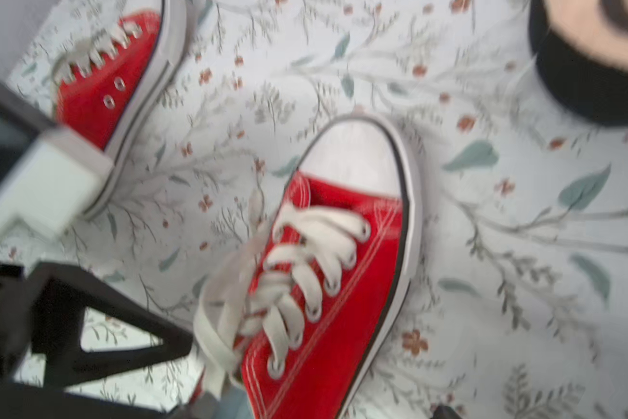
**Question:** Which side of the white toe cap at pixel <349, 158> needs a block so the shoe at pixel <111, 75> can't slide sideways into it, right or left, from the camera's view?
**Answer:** Left.

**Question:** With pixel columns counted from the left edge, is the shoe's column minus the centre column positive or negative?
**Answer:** Negative.

